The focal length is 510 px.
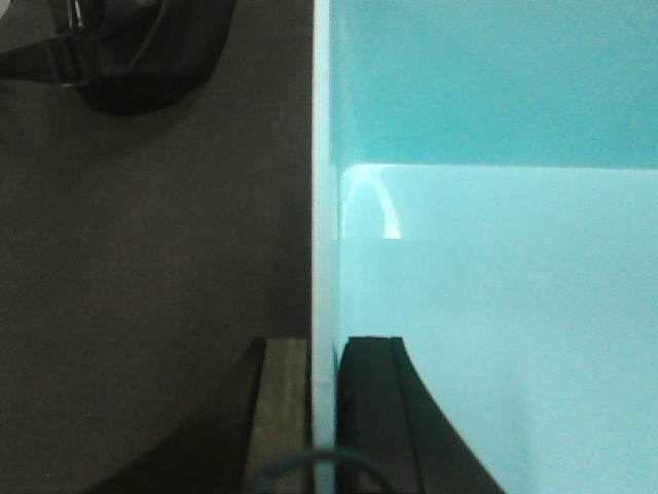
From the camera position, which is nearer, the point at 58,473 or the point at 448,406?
the point at 448,406

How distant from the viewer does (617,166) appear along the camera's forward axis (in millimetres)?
227

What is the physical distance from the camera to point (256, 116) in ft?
1.908

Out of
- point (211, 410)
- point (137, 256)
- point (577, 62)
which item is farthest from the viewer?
point (137, 256)

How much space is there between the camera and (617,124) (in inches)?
8.34

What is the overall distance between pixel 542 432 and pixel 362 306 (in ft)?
0.266

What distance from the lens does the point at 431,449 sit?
2.96 inches

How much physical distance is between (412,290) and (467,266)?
0.025 metres

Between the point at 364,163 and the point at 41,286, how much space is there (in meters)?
0.385

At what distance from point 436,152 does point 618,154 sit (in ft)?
0.255

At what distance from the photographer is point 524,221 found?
0.217m

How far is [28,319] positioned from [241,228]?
0.206m

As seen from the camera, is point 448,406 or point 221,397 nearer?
point 221,397

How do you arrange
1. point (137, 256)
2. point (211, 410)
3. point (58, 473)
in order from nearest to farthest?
point (211, 410) → point (58, 473) → point (137, 256)

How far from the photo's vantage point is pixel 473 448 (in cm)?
20.4

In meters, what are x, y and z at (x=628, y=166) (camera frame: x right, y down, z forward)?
(0.137, -0.027, 0.227)

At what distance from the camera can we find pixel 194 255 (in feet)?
1.600

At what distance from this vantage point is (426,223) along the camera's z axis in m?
0.222

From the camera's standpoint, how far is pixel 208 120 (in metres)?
0.587

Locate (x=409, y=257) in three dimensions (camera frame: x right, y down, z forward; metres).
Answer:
(0.039, 0.014, 0.217)

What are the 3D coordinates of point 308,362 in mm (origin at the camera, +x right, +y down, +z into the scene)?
(-2, 26, 98)

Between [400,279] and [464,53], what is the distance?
9.2 cm

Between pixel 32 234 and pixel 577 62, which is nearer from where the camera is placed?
pixel 577 62
